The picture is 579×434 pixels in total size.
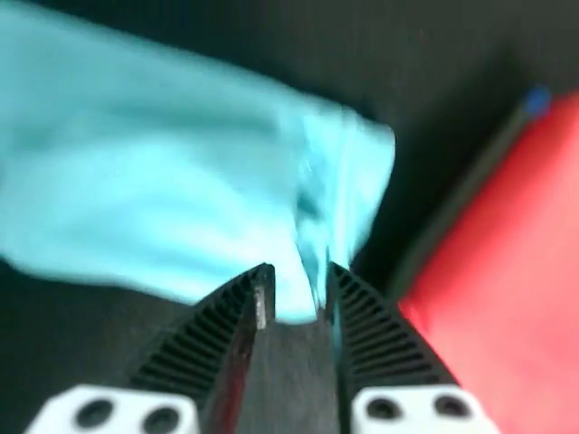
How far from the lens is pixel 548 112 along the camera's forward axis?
0.183 m

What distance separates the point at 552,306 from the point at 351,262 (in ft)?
0.299

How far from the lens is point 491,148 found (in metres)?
0.204

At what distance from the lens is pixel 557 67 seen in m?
0.211

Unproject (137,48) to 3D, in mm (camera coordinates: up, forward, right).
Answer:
(77, 195, -70)

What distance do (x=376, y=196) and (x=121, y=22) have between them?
149mm

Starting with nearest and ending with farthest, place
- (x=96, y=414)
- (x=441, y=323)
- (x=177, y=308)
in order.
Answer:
(x=96, y=414) < (x=441, y=323) < (x=177, y=308)

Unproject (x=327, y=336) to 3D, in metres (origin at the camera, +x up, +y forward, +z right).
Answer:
(-0.070, 0.228, 0.023)

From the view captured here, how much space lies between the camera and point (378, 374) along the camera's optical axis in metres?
0.085

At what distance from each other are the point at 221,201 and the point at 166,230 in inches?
1.24

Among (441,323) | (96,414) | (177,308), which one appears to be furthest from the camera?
(177,308)

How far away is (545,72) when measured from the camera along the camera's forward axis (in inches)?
8.31

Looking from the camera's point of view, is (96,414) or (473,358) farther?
(473,358)

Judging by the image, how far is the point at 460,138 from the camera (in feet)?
0.703

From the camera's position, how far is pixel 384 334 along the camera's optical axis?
3.82 inches

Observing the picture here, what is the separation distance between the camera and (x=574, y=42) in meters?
0.209

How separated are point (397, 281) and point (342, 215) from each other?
0.043m

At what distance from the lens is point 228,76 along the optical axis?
0.200 meters

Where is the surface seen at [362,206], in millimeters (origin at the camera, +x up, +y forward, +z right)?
(2, 213, 40)

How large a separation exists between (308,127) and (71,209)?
0.404 ft

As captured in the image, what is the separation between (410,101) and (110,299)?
18.4cm

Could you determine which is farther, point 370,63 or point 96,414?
point 370,63

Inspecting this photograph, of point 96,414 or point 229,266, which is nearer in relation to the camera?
point 96,414
